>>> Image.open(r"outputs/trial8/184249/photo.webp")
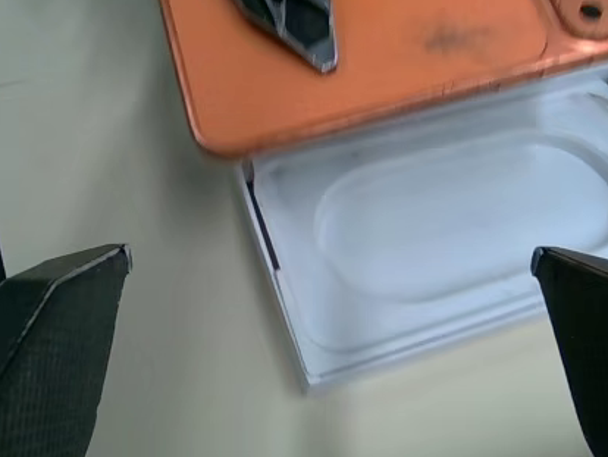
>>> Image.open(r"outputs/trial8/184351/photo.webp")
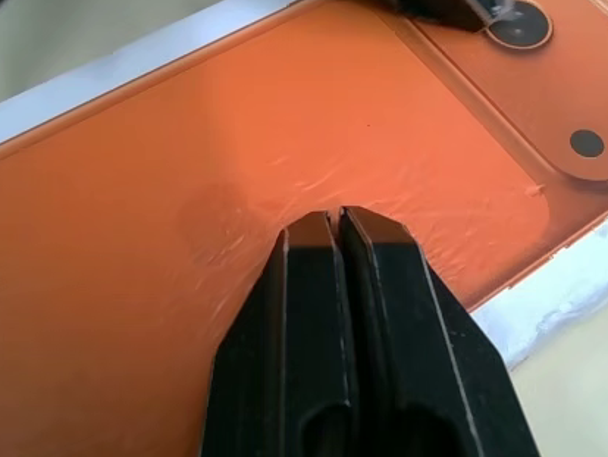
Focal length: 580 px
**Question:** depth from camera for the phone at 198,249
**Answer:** 10.0 cm.

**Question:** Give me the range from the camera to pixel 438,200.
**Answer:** 10.6 cm.

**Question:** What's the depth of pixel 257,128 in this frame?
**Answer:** 11.2 cm.

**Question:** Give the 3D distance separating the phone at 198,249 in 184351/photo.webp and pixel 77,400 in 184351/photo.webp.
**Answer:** 3.1 cm.

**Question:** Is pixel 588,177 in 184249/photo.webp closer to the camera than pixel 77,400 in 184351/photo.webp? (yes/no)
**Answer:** No.

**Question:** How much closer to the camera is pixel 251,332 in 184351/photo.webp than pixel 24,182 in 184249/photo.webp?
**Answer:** 19.0 cm.

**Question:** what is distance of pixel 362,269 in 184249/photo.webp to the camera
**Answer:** 23.3 cm.

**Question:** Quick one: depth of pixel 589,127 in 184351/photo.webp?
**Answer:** 11.6 cm.

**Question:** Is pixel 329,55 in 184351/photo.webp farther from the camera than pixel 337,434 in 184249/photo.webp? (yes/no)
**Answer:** No.

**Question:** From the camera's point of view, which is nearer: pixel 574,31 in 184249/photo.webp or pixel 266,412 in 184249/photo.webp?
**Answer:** Pixel 574,31 in 184249/photo.webp.

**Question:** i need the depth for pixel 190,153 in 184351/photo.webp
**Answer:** 10.8 cm.

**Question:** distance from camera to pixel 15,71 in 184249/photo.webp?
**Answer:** 28.7 cm.

